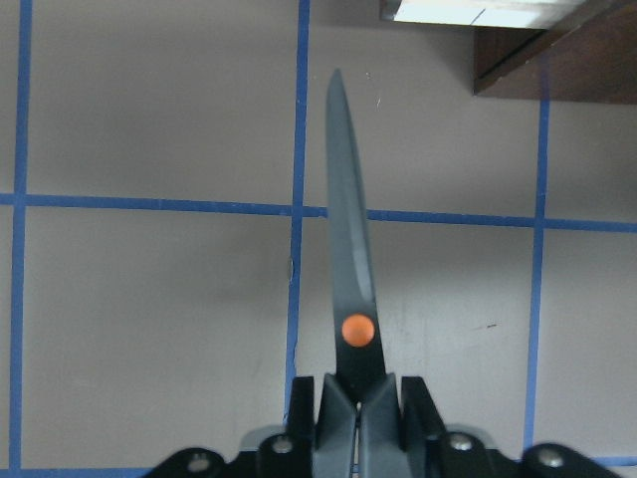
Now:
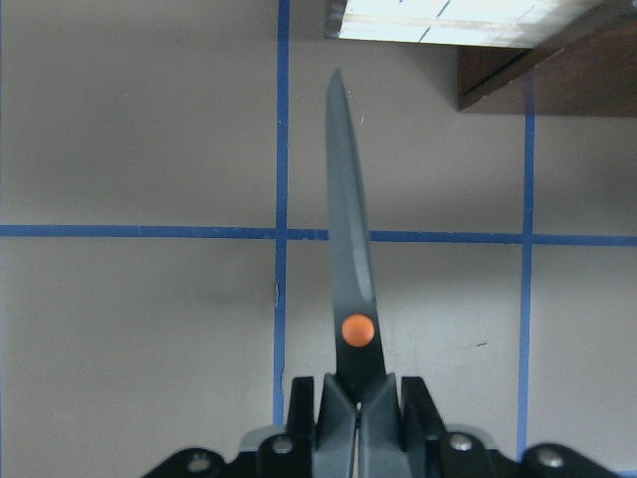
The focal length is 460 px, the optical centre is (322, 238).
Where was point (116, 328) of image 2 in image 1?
[135, 298]
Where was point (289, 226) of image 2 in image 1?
[305, 204]
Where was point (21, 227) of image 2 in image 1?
[46, 197]
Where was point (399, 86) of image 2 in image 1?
[416, 69]
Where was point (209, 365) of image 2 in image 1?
[224, 338]
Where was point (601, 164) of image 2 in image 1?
[615, 151]
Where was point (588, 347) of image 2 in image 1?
[598, 332]
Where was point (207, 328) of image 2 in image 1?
[223, 301]
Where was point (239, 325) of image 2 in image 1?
[254, 299]
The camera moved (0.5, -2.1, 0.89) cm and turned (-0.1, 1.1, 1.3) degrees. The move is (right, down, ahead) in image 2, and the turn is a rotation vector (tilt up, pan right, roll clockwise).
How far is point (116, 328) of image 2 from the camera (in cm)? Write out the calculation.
Same point in image 1: (135, 298)
Lens distortion: small
Corrected for the turn = (135, 298) rotated by (0.1, -1.1, -1.3) degrees = (126, 302)
Disparity in y = 302 − 328 = -26 px
Pixels from centre = 302 − 238 = 64 px
Depth = (focal length × move down − pixels from centre × move ahead) ÷ disparity = (460 × (-2.1) − 64 × 0.89) ÷ (-26) = (-966 − 56.96) ÷ (-26) = -1022.96 ÷ (-26) = 39.3 cm
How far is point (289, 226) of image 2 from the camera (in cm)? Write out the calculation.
Same point in image 1: (305, 204)
Lens distortion: small
Corrected for the turn = (305, 204) rotated by (0.1, -1.1, -1.3) degrees = (295, 204)
Disparity in y = 204 − 226 = -22 px
Pixels from centre = 204 − 238 = -34 px
Depth = (focal length × move down − pixels from centre × move ahead) ÷ disparity = (460 × (-2.1) − (-34) × 0.89) ÷ (-22) = (-966 − (-30.26)) ÷ (-22) = -935.74 ÷ (-22) = 42.5 cm
